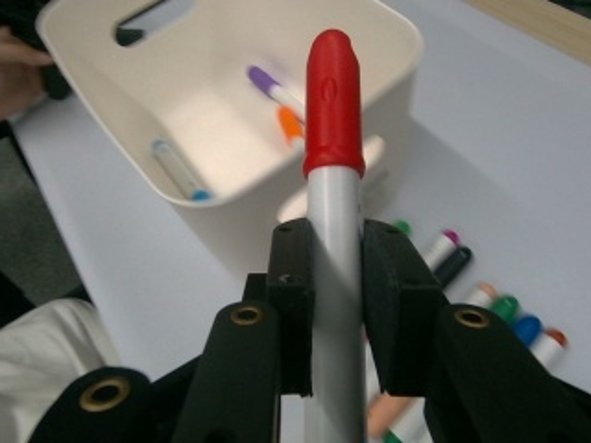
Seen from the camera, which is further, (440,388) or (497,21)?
(497,21)

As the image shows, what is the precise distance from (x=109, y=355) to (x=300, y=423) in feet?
0.779

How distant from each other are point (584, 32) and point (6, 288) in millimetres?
779

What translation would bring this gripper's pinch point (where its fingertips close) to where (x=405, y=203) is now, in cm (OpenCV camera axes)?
(8.6, -2.2, 23.3)

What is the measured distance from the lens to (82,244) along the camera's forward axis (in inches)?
14.81

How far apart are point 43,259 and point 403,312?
1404 mm

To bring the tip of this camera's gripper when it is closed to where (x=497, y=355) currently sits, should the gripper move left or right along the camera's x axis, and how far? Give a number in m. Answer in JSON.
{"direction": "right", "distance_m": 0.021}

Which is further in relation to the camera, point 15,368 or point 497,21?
point 497,21

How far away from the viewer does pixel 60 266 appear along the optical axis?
3.954 feet

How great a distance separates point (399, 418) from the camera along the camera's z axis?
0.845ft

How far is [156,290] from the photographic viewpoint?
1.119 feet

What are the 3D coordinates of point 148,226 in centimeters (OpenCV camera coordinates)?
(-13.7, 0.4, 37.5)

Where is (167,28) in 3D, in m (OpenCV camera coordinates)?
(-0.121, -0.182, 0.376)

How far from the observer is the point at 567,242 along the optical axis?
30.8 centimetres

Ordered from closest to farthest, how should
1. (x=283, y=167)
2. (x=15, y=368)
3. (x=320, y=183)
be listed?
1. (x=320, y=183)
2. (x=283, y=167)
3. (x=15, y=368)

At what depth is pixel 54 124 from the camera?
0.467 metres

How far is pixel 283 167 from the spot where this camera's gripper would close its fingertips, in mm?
97

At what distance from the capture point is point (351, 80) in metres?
0.130

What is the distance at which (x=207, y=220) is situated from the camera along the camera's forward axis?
209 mm

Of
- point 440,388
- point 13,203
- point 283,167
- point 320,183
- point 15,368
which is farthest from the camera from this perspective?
point 13,203

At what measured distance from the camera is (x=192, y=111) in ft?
1.406

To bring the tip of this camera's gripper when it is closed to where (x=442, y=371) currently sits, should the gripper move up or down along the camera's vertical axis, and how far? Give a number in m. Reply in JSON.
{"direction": "down", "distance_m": 0.019}

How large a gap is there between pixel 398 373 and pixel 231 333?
0.109 ft

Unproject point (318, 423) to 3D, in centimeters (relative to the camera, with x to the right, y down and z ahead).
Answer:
(0.5, 4.4, 8.7)

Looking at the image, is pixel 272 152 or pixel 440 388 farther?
pixel 272 152

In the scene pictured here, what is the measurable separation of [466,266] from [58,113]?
476mm

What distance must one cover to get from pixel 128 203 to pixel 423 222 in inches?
10.90
